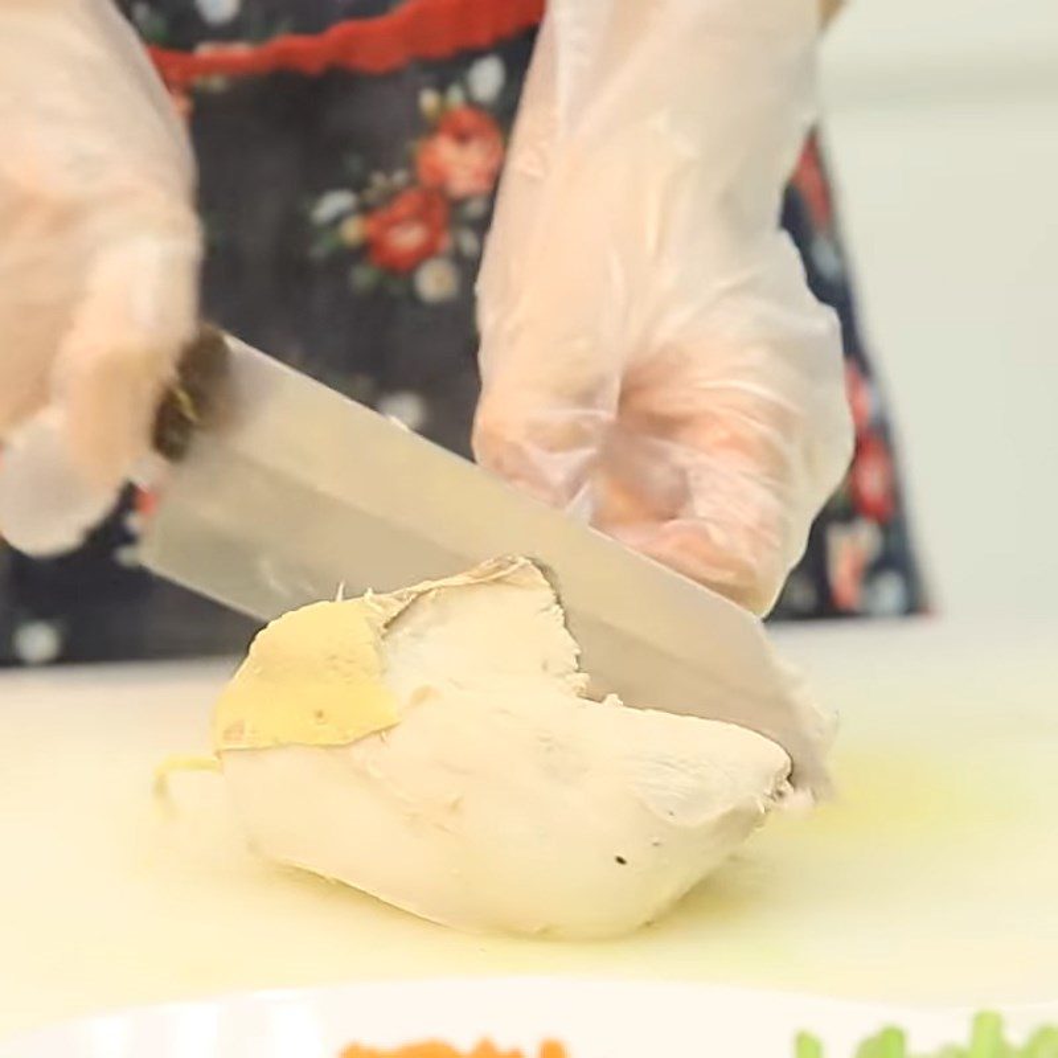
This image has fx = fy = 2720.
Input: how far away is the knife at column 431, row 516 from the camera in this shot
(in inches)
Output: 27.6
